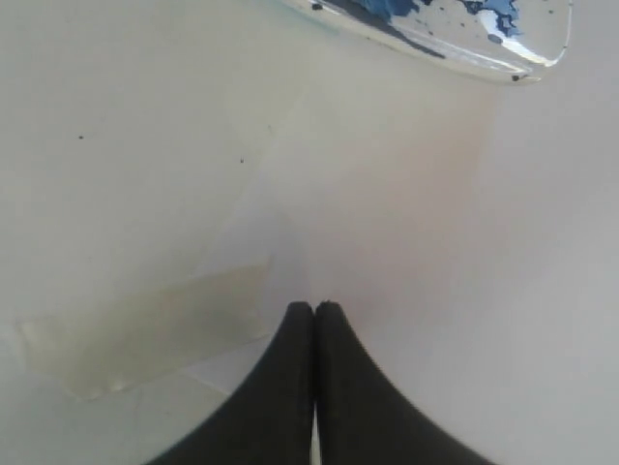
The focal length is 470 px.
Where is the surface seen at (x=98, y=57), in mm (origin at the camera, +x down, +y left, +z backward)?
(-34, 47, -108)

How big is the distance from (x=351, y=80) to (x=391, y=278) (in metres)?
0.058

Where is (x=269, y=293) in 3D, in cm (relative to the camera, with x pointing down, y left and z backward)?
(2.0, 1.0, -11.7)

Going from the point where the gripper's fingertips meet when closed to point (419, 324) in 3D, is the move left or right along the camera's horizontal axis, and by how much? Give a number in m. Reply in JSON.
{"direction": "right", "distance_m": 0.030}

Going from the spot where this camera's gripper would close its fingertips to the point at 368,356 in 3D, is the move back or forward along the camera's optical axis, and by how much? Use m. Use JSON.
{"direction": "back", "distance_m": 0.031}

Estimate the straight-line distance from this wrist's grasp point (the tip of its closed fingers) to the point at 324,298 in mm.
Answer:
10

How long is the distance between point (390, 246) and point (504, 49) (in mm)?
83

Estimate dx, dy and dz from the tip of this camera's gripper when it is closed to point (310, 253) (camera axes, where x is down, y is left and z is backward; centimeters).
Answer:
(-2.1, 0.1, -0.4)

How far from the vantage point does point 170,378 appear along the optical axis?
0.105 meters

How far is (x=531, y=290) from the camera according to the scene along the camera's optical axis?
156mm

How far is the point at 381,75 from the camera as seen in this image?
14.3 centimetres

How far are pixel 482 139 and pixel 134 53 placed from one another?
4.28 inches

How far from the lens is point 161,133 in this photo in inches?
4.40

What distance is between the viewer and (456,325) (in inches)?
5.55

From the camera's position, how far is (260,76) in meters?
0.125

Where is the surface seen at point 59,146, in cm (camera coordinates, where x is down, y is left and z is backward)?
(-1.4, 5.3, -10.2)

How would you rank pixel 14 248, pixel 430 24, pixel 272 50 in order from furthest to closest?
pixel 430 24 → pixel 272 50 → pixel 14 248

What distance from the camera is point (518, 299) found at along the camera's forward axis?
15.3 centimetres

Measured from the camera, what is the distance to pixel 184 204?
111 millimetres

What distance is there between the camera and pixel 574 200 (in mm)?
173

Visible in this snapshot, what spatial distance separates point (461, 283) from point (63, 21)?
0.125 m

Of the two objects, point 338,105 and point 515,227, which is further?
point 515,227

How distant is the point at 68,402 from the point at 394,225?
0.090m

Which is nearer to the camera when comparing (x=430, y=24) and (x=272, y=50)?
(x=272, y=50)

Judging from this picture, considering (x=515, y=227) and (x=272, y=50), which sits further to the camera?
(x=515, y=227)

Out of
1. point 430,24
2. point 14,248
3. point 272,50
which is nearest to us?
point 14,248
